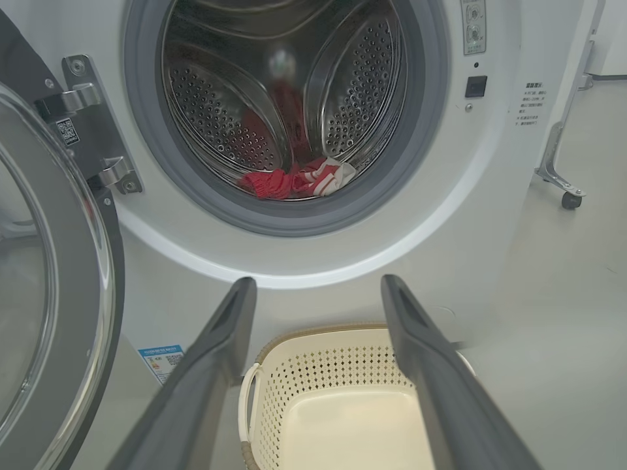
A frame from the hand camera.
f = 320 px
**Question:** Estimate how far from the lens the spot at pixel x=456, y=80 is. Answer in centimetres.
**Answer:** About 33.0 cm.

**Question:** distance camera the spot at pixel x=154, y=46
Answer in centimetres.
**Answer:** About 29.2 cm.

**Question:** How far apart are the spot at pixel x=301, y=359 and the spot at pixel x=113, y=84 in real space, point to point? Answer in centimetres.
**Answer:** About 42.9 cm.

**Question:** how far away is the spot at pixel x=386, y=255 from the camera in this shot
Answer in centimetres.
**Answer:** About 43.6 cm.

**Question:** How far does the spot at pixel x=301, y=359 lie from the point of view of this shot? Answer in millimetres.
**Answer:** About 497 mm.

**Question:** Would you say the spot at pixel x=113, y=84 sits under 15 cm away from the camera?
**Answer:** No.

